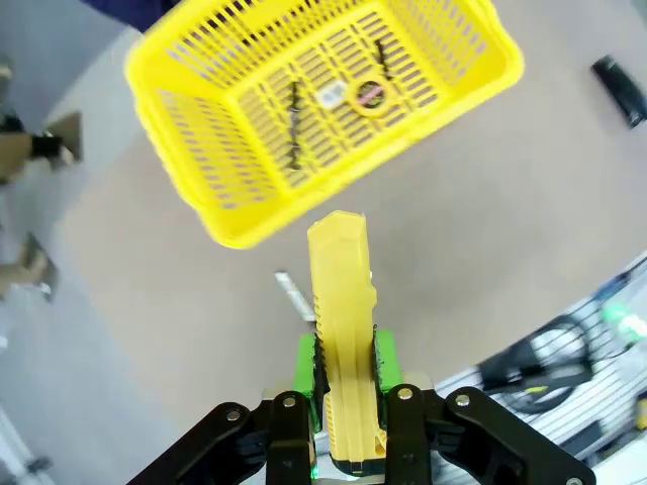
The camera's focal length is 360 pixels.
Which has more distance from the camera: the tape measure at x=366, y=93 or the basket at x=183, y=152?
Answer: The tape measure
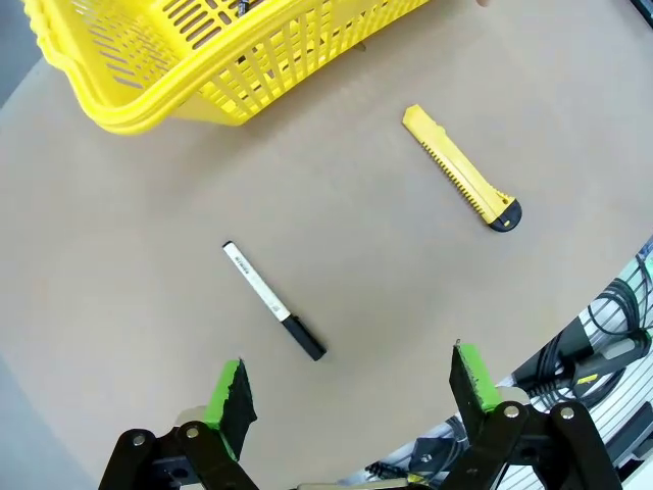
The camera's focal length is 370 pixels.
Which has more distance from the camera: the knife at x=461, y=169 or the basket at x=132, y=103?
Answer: The knife
